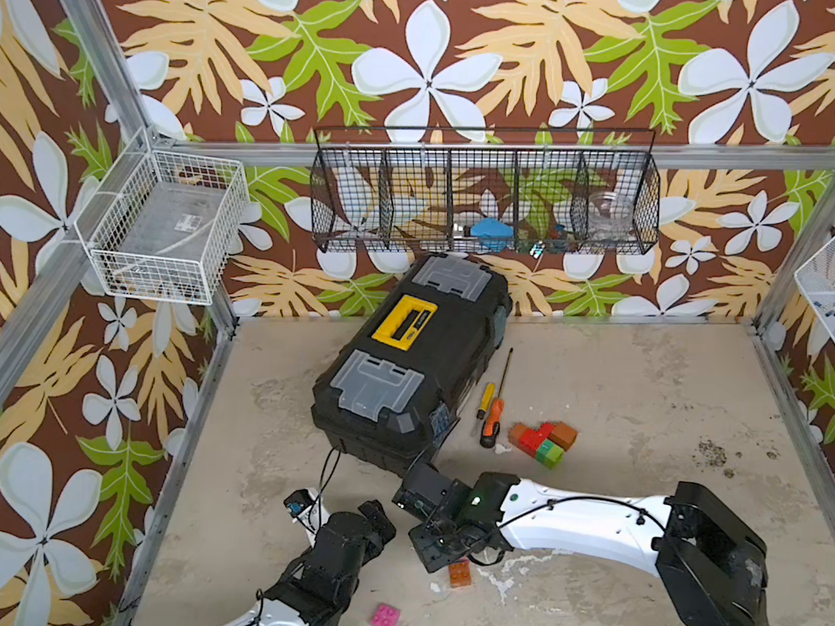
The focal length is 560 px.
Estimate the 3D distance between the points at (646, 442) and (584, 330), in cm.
29.5
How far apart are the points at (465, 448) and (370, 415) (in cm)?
23.6
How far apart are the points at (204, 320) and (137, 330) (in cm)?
25.9
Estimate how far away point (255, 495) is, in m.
0.968
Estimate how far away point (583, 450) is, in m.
1.034
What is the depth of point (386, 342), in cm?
95.5
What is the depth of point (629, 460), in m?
1.018
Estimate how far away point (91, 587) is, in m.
0.821
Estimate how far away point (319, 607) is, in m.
0.659
